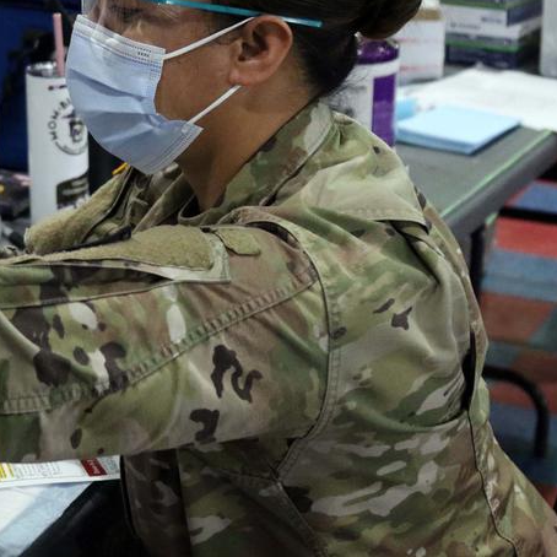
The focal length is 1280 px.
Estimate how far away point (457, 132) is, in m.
2.416
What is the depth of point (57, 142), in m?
1.941
